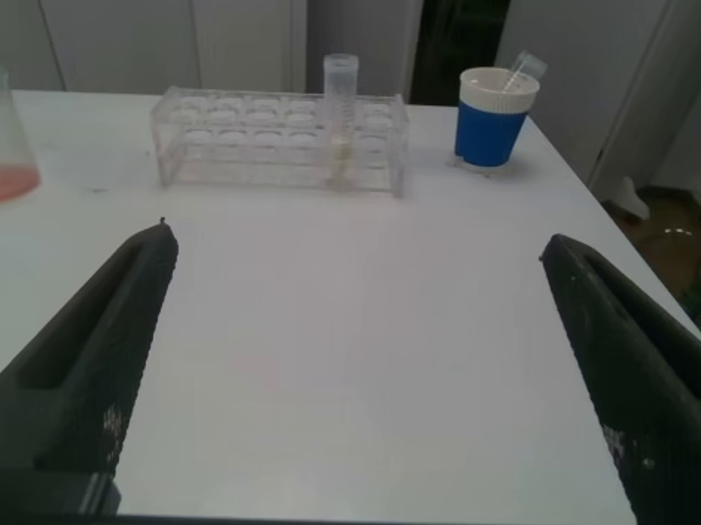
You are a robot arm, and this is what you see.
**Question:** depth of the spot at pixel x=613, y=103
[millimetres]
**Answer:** 1517 millimetres.

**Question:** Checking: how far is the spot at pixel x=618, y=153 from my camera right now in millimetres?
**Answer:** 1644 millimetres.

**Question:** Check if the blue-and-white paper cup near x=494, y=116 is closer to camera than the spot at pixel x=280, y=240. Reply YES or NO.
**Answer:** NO.

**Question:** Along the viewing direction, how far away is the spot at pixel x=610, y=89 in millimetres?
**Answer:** 1497 millimetres.

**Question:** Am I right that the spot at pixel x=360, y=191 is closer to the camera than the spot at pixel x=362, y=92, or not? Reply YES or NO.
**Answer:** YES.

